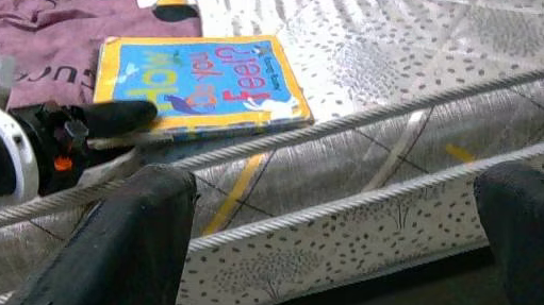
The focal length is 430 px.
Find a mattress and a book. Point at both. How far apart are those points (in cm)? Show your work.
Mattress: at (462, 36), depth ≈ 44.2 cm
Book: at (211, 87), depth ≈ 41.6 cm
Difference in the image plane ≈ 25.7 cm
Depth difference = 44.2 − 41.6 = 2.6 cm
Distance = √(difference in the image plane² + depth difference²) = √(25.7² + 2.6²) = 25.8 cm
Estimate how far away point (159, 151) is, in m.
0.365
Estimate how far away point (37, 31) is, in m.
0.572
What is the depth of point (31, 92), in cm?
37.2
